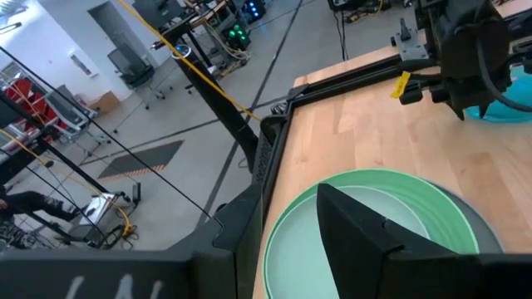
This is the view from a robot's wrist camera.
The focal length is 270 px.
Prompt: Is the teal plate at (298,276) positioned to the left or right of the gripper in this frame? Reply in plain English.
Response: To bring the tool in line with the teal plate at (298,276), nudge it right.

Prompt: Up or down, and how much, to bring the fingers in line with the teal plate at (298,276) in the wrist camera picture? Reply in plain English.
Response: In the end effector frame, the vertical misalignment between the approach axis and the teal plate at (298,276) is 0.207m down.

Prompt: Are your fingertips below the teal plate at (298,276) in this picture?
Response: No.

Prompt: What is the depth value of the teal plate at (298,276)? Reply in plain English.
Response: The depth of the teal plate at (298,276) is 0.337m.

